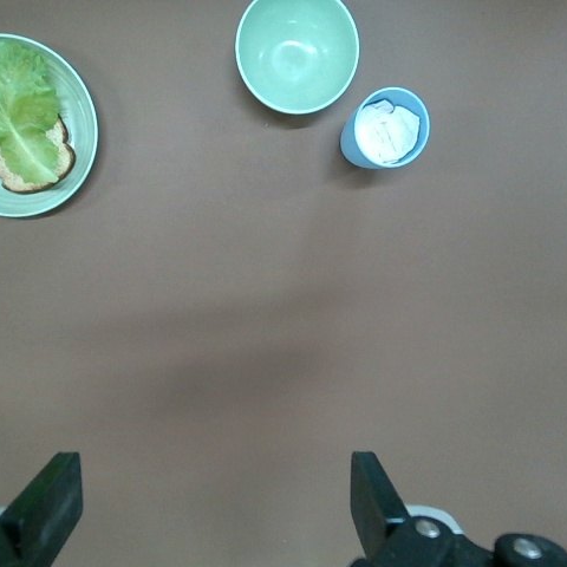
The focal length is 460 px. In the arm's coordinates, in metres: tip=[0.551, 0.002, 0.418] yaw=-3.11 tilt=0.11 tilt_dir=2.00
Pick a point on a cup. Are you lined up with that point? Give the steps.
Cup: at (401, 97)
Where the gripper would land: (222, 273)
Offset right in the picture ≈ 0.192 m
Offset up in the picture ≈ 0.193 m
Picture right, in the arm's axes = (cos(yaw), sin(yaw)) = (cos(-3.11), sin(-3.11)) = (-1.000, -0.032)
Picture up, in the arm's axes = (-sin(yaw), cos(yaw)) = (0.032, -1.000)
Move = offset right × picture right + offset up × picture up = 0.192 × (-1.000, -0.032) + 0.193 × (0.032, -1.000) = (-0.186, -0.199) m
New position = tip + move = (0.551, 0.002) + (-0.186, -0.199) = (0.365, -0.197) m
Distance to move = √((-0.186)² + (-0.199)²) = 0.272 m
Lined up (within 0.02 m)? 0.272 ≥ 0.02, so no
